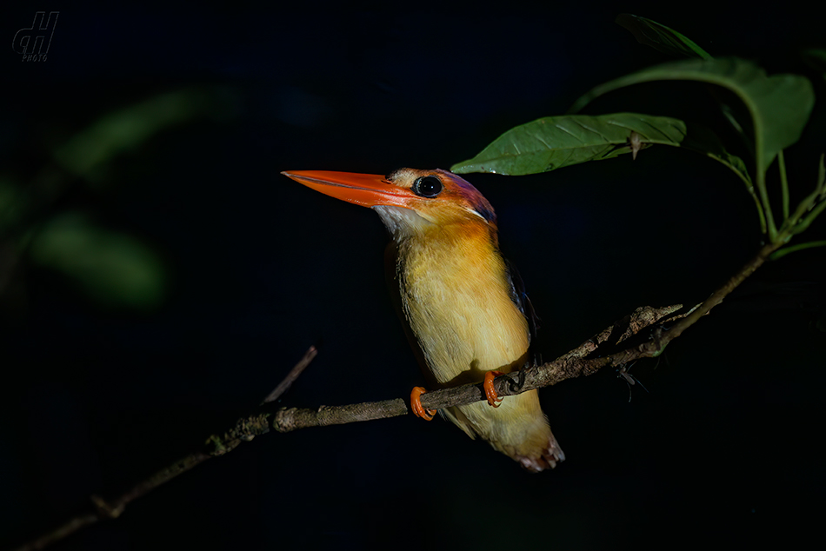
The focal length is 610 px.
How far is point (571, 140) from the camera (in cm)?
13.3
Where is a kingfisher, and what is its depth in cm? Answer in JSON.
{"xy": [456, 299], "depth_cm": 19.3}
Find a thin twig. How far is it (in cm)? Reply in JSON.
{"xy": [430, 399], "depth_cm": 17.7}
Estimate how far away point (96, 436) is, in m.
0.27
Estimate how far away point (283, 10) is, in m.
0.26
